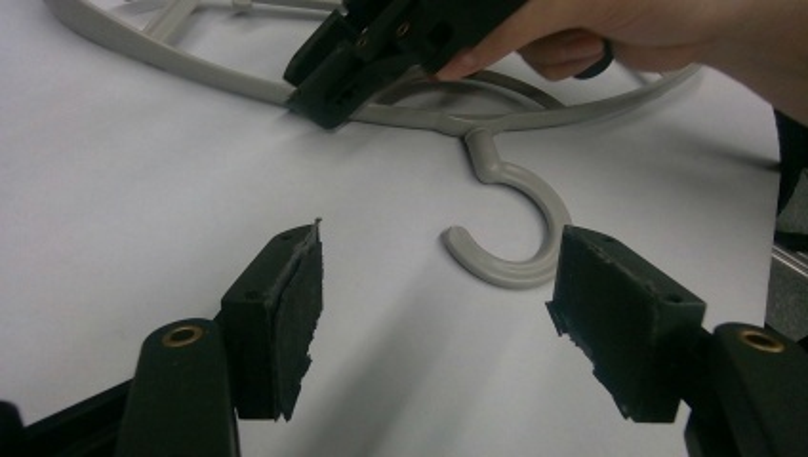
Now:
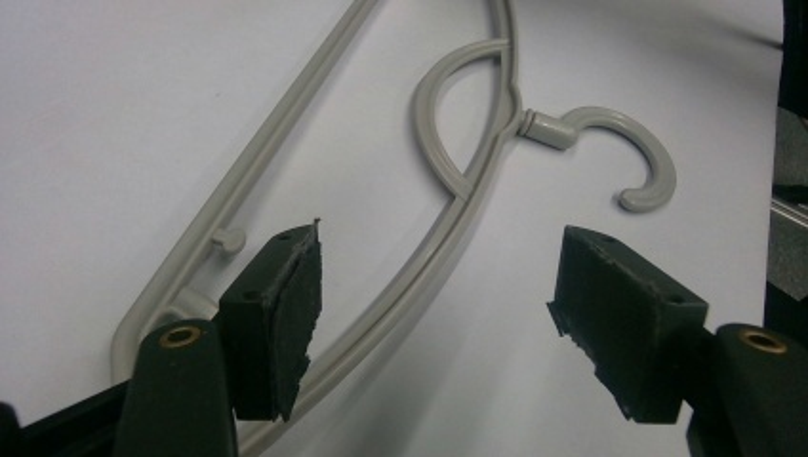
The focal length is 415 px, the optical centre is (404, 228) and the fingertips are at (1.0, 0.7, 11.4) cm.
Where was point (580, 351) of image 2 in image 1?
[578, 350]
